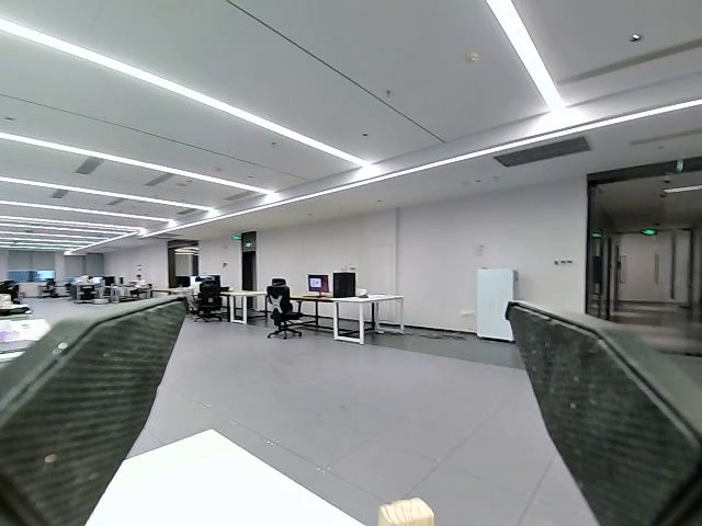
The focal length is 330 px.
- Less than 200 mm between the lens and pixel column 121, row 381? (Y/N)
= Y
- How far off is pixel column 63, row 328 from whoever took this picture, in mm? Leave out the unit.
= 62
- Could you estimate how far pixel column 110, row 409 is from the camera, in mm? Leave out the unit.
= 66
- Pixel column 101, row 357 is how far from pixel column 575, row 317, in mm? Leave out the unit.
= 97
